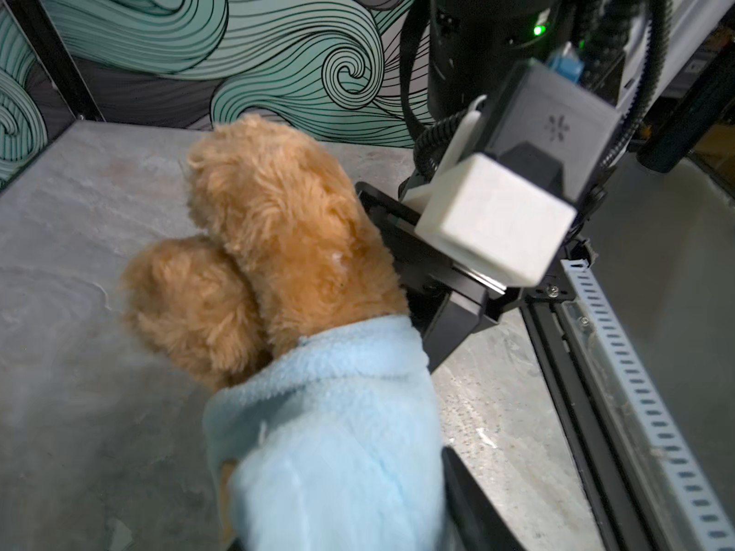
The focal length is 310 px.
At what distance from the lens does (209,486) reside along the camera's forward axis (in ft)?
0.860

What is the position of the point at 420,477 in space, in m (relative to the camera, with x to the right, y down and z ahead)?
(0.013, 0.047, 0.076)

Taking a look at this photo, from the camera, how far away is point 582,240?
1.592ft

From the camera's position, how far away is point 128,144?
53.7 cm

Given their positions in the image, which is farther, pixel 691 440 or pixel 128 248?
pixel 128 248

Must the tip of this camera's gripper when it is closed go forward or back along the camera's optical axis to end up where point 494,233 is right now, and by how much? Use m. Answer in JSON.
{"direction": "back", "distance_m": 0.018}

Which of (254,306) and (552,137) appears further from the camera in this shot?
(254,306)

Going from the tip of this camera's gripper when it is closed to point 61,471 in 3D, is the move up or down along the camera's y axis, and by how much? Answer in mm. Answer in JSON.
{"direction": "down", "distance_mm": 101}

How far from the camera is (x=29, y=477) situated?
0.256 metres

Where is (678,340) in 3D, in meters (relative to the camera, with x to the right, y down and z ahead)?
(0.405, 0.079, 0.391)

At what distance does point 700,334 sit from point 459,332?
480mm

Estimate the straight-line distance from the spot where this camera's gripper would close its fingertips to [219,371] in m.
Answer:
0.059

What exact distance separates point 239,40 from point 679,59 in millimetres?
608

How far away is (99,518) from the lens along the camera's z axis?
244 millimetres

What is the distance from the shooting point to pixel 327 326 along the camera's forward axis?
0.336 ft

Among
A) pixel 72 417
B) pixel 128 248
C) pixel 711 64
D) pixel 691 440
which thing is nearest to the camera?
pixel 72 417

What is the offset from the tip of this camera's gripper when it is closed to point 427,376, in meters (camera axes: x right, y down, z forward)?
(0.020, -0.019, 0.017)

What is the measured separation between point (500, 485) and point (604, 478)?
0.106 metres

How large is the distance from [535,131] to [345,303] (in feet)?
0.232

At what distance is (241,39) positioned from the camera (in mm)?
551

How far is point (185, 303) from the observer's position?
0.347ft

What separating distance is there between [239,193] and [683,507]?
0.444 metres

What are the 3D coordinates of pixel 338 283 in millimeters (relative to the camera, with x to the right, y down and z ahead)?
(-10, 3, 106)

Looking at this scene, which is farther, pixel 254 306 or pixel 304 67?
pixel 304 67

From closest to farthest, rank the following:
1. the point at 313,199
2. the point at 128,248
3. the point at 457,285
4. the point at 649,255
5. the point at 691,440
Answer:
the point at 313,199, the point at 457,285, the point at 691,440, the point at 128,248, the point at 649,255

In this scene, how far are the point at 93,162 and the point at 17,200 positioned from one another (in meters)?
0.107

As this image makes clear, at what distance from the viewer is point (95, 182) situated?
475mm
